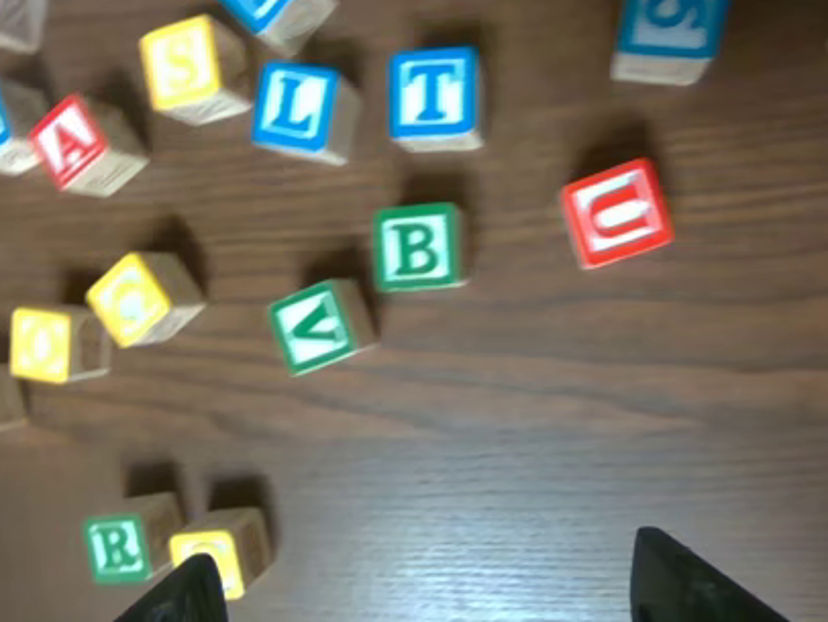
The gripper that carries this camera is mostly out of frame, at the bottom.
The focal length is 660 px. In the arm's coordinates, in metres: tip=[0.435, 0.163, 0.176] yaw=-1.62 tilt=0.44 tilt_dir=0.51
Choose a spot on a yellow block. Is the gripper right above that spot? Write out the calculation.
Yellow block: at (131, 304)
Going straight down, the gripper lands at: (518, 414)
Gap right in the image ≈ -0.157 m
Gap up in the image ≈ 0.044 m
Image right, in the arm's axes = (cos(yaw), sin(yaw)) = (cos(-1.62), sin(-1.62)) = (-0.049, -0.999)
Image up, in the arm's axes = (-sin(yaw), cos(yaw)) = (0.999, -0.049)
Move = gap right · image right + gap up · image up = -0.157 · (-0.049, -0.999) + 0.044 · (0.999, -0.049) = (0.052, 0.155) m
New position = tip + move = (0.435, 0.163) + (0.052, 0.155) = (0.487, 0.318) m
Length of the move = √(0.052² + 0.155²) = 0.163 m
Lined up (within 0.02 m)? 0.163 ≥ 0.02, so no
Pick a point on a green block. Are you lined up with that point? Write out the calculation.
Green block: at (417, 231)
Going straight down, the gripper lands at: (518, 414)
Gap right in the image ≈ -0.036 m
Gap up in the image ≈ 0.070 m
Image right, in the arm's axes = (cos(yaw), sin(yaw)) = (cos(-1.62), sin(-1.62)) = (-0.049, -0.999)
Image up, in the arm's axes = (-sin(yaw), cos(yaw)) = (0.999, -0.049)
Move = gap right · image right + gap up · image up = -0.036 · (-0.049, -0.999) + 0.070 · (0.999, -0.049) = (0.072, 0.033) m
New position = tip + move = (0.435, 0.163) + (0.072, 0.033) = (0.507, 0.196) m
Length of the move = √(0.072² + 0.033²) = 0.079 m
Lined up (within 0.02 m)? 0.079 ≥ 0.02, so no
